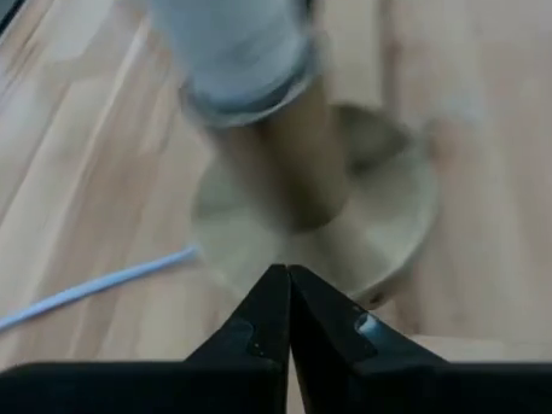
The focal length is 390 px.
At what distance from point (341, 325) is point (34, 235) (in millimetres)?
199

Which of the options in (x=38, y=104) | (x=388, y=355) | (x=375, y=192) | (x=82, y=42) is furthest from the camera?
(x=82, y=42)

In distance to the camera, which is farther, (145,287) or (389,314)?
(145,287)

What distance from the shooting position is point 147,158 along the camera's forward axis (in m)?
0.215

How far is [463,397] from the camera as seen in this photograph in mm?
37

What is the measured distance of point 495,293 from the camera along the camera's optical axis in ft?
0.433

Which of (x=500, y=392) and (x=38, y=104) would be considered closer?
(x=500, y=392)

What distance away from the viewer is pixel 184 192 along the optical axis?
194 mm

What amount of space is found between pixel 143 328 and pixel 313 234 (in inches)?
3.17

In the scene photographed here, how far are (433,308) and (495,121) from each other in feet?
0.277

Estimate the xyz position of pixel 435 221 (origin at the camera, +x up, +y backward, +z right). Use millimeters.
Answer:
(-5, -150, 59)

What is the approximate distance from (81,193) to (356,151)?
15.2cm

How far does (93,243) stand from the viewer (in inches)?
7.57

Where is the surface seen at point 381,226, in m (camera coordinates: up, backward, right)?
(-0.007, -0.144, 0.037)

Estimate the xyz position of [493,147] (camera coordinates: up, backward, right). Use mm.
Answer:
(23, -160, 85)

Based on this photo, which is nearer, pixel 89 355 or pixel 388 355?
pixel 388 355

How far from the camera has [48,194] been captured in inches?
8.76

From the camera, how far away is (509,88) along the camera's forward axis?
6.80 inches

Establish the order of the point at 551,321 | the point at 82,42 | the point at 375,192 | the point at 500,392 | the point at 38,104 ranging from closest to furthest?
the point at 500,392, the point at 551,321, the point at 375,192, the point at 38,104, the point at 82,42

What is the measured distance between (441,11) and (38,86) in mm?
285

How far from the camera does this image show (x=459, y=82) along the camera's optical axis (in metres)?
0.182

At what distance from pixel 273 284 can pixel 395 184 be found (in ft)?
0.264

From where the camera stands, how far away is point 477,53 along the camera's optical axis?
0.189 m
